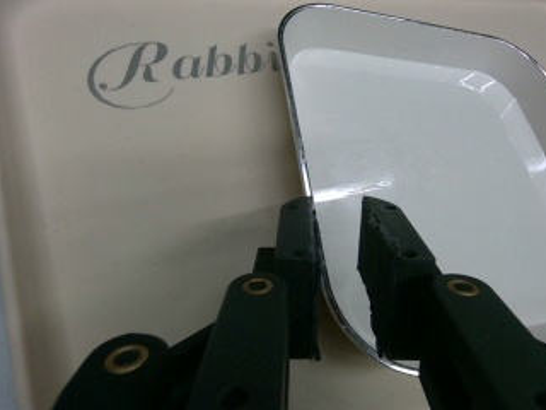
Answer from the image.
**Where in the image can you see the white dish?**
456,171

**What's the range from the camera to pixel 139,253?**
120 mm.

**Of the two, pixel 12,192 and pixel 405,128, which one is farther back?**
Pixel 405,128.

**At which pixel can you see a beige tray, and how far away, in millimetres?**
115,212, 124 mm

